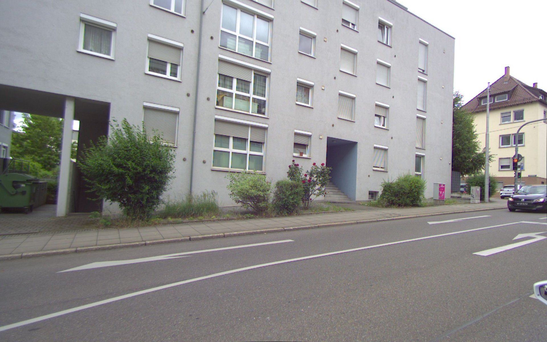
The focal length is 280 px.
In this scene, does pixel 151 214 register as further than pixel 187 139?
No

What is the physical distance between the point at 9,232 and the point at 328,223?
30.4ft

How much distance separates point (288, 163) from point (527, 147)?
35884 millimetres

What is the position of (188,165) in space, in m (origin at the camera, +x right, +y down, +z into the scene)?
(-3.80, -0.33, 12.22)

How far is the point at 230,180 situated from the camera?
13187 mm

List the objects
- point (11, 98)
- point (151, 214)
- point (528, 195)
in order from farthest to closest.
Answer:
point (528, 195) > point (11, 98) > point (151, 214)

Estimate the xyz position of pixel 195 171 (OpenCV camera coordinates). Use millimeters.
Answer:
(-3537, -42, 12389)

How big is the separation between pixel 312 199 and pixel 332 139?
13.4 feet

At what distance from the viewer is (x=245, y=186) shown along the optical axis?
35.2ft

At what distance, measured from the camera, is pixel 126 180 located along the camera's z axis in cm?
835

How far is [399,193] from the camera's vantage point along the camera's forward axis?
15582 millimetres

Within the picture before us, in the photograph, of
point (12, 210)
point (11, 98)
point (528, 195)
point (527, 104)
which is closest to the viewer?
point (12, 210)

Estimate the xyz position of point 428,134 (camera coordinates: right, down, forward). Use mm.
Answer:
(11642, -2857, 21435)

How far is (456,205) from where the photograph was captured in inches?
619

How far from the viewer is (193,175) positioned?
40.5 feet

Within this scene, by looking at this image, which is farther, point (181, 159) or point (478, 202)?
point (478, 202)

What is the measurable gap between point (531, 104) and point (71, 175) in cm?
4611

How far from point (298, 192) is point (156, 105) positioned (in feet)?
22.6

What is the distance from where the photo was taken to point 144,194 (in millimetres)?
8836

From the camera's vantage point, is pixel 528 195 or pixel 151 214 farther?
pixel 528 195

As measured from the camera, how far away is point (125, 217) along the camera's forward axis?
29.5ft

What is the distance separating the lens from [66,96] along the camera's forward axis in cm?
1019

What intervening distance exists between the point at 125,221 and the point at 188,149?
4311mm
